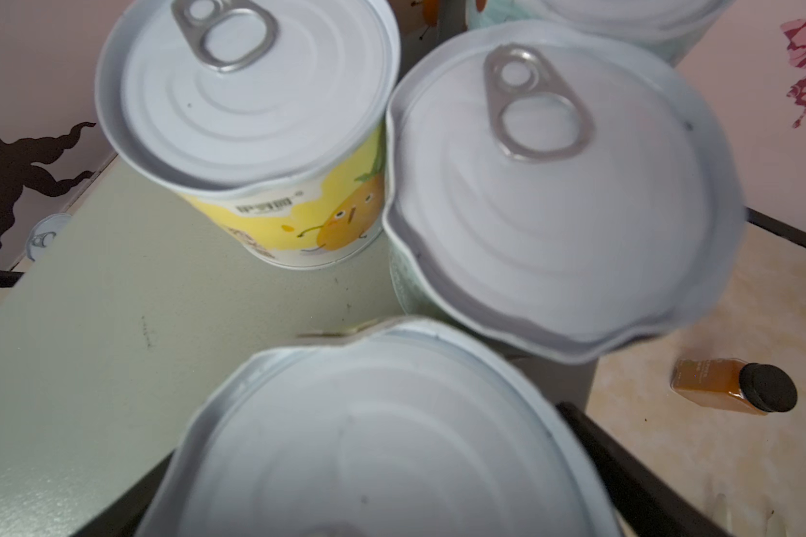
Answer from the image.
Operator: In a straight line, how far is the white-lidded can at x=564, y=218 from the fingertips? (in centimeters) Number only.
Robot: 7.0
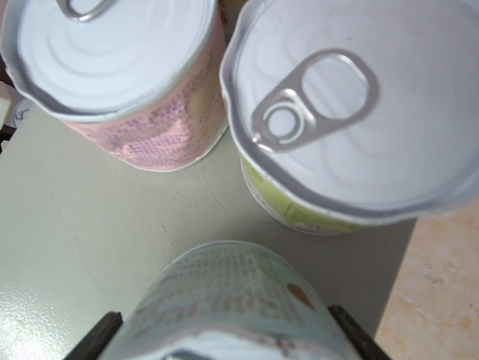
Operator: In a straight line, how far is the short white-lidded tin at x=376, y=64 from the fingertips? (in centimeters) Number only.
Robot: 9.1
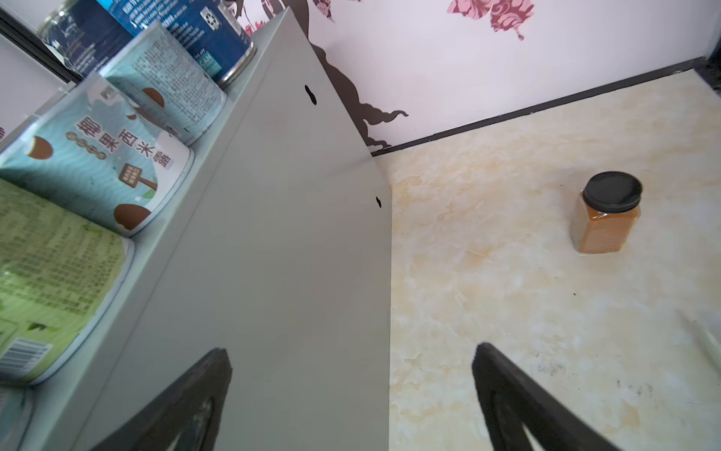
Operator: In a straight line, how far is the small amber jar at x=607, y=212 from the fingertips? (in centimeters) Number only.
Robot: 32.2
